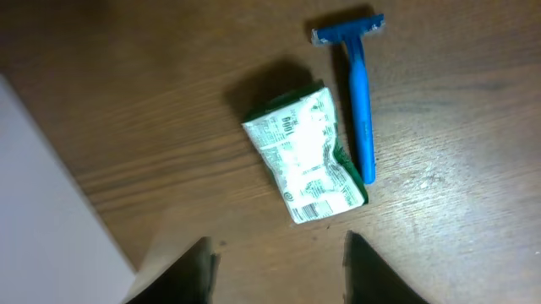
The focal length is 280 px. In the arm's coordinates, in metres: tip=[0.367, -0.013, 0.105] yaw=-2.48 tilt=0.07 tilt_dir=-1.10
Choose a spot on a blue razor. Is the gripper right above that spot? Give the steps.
Blue razor: pixel (347, 32)
Where the gripper would land: (266, 159)
Offset right in the picture ~ 0.048 m
Offset up in the picture ~ 0.077 m
Picture right, in the arm's axes = (cos(yaw), sin(yaw)) = (cos(-2.48), sin(-2.48)) = (-0.789, -0.614)
Picture up, in the arm's axes = (-sin(yaw), cos(yaw)) = (0.614, -0.789)
Move = offset right * picture right + offset up * picture up = 0.048 * (-0.789, -0.614) + 0.077 * (0.614, -0.789) = (0.009, -0.090) m
Target = tip + move = (0.367, -0.013) + (0.009, -0.090) = (0.376, -0.103) m
Length of the move = sqrt(0.009**2 + (-0.090)**2) = 0.090 m
Lined up (within 0.02 m)? 0.090 >= 0.02, so no
